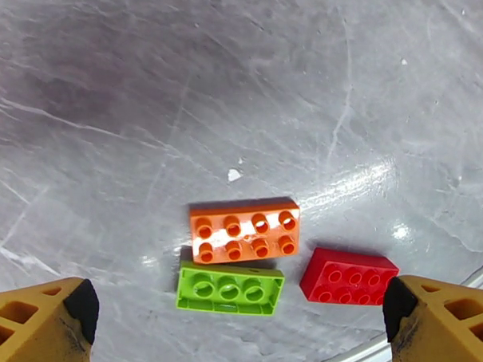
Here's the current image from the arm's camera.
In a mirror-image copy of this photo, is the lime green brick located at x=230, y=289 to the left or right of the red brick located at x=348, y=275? right
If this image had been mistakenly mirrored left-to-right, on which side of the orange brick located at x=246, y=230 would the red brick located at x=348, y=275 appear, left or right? left
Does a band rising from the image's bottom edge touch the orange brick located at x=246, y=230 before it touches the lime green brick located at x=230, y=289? no
